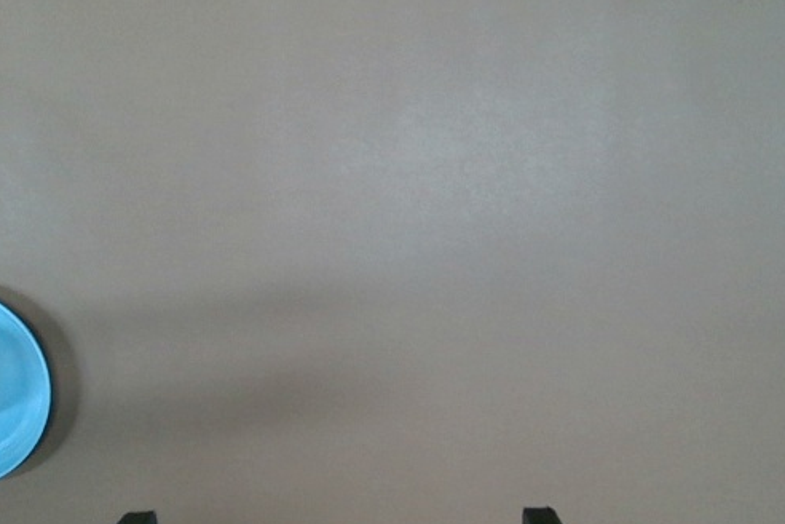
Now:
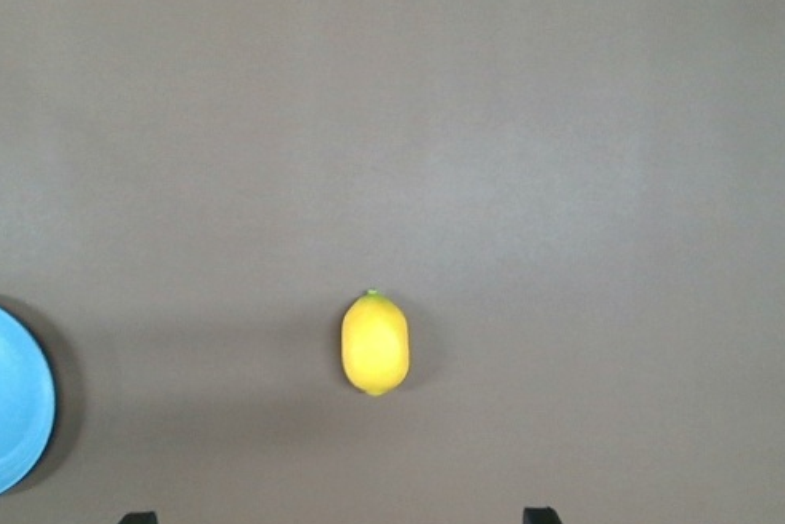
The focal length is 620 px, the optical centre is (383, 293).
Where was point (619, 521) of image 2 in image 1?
[602, 459]
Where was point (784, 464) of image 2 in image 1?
[752, 394]
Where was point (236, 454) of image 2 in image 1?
[232, 422]
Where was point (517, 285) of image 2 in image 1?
[493, 240]
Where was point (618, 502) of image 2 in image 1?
[600, 441]
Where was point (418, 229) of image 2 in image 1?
[395, 191]
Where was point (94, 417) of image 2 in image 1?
[90, 396]
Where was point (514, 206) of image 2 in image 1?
[486, 164]
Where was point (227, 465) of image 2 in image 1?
[224, 433]
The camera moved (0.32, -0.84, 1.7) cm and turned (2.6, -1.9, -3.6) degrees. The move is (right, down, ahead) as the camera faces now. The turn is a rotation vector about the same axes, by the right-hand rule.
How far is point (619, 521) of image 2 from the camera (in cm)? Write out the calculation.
Same point in image 1: (602, 459)
Lens distortion: small
Without the rotation = (602, 459) rotated by (-2.6, 1.9, 3.6) degrees = (617, 506)
Parallax in y = 506 − 521 = -15 px
Pixels from centre = 506 − 293 = 213 px
Depth = (focal length × move down − pixels from centre × move ahead) / parallax = (620 × (-0.84) − 213 × 1.7) / (-15) = (-520.8 − 362.1) / (-15) = -882.9 / (-15) = 58.9 cm
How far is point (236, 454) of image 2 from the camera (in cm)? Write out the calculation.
Same point in image 1: (232, 422)
Lens distortion: small
Without the rotation = (232, 422) rotated by (-2.6, 1.9, 3.6) degrees = (244, 441)
Parallax in y = 441 − 454 = -13 px
Pixels from centre = 441 − 293 = 148 px
Depth = (focal length × move down − pixels from centre × move ahead) / parallax = (620 × (-0.84) − 148 × 1.7) / (-13) = (-520.8 − 251.6) / (-13) = -772.4 / (-13) = 59.4 cm
